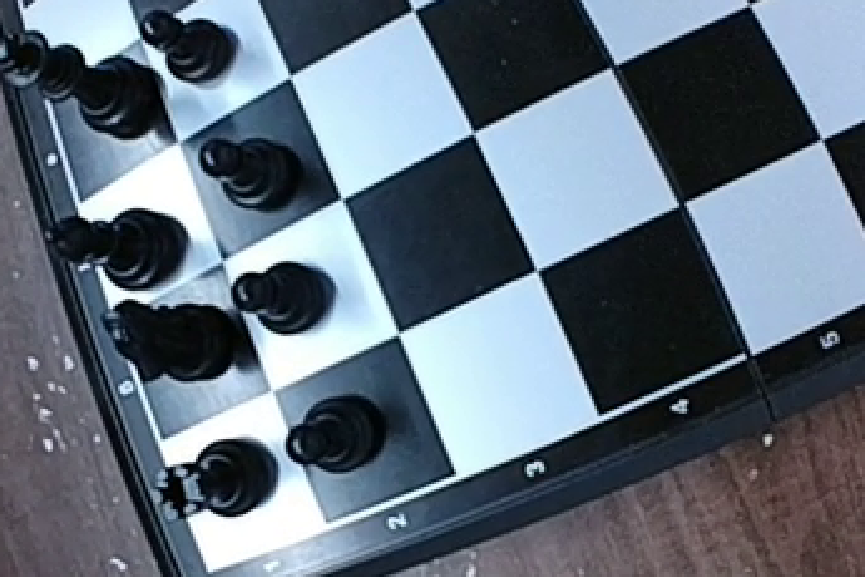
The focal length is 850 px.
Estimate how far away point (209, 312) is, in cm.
18.7
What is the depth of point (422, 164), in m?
0.18
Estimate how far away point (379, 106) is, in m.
0.18
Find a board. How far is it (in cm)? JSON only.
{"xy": [663, 169], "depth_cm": 16.0}
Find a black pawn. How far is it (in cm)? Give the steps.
Pixel: (289, 297)
Opposite edges: (234, 297), (329, 297)
Size in pixels = 329 - 234 = 95 px
Real size ≈ 2.0 cm
Depth = focal length × real size / size in pixels = 850 × 2.0 / 95 = 17.9 cm
